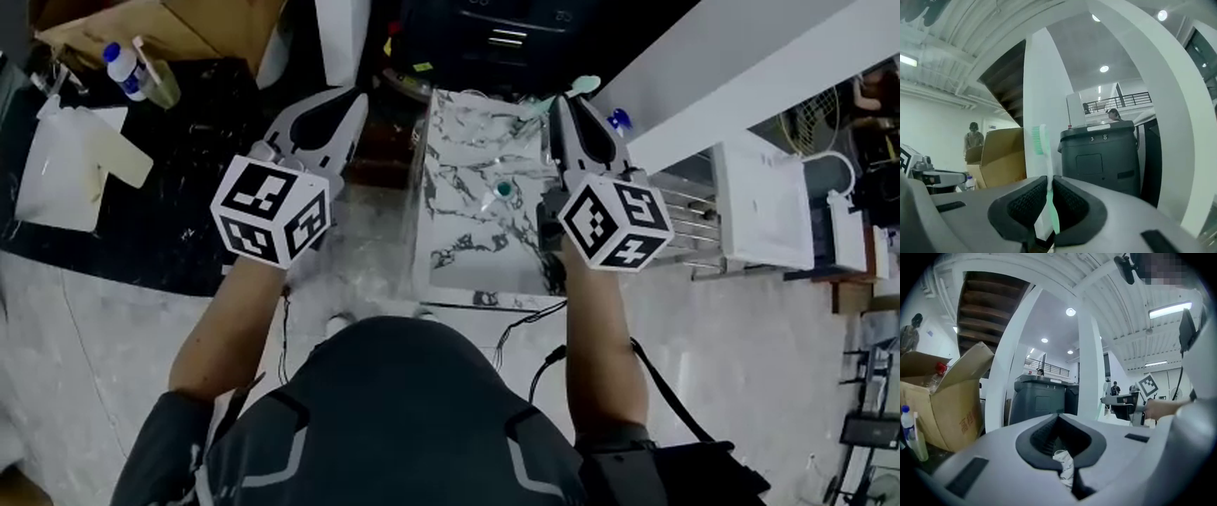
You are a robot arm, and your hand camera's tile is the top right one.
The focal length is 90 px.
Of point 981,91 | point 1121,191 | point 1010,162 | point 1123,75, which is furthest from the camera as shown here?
point 1123,75

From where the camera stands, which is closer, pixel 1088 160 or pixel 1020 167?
pixel 1088 160

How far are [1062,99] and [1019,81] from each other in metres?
0.982

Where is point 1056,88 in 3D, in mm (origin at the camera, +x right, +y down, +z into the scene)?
(-29, -585, 1375)

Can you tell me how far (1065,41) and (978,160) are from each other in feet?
17.113

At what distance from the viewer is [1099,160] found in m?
0.524

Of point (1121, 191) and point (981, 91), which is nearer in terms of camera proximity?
point (1121, 191)

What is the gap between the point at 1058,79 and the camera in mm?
1643

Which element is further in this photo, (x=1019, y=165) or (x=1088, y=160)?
(x=1019, y=165)

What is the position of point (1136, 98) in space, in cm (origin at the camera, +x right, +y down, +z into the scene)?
(500.7, -175.0, 492.5)

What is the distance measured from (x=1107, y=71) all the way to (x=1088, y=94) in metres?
2.080

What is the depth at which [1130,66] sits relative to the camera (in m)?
4.615

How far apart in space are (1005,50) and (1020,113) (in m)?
1.445

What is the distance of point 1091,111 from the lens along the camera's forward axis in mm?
6452

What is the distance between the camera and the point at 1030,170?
61.2 centimetres

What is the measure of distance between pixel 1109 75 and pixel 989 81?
6.791 metres

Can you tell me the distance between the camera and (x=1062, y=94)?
1668mm

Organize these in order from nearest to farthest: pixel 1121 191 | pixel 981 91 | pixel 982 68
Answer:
pixel 1121 191, pixel 982 68, pixel 981 91

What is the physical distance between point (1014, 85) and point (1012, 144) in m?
1.638

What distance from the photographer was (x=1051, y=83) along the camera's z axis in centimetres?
121.1

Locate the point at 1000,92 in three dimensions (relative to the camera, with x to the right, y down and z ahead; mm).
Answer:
(-1346, -800, 1888)

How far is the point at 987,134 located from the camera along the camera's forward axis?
40.7 cm

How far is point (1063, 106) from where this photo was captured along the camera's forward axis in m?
1.580
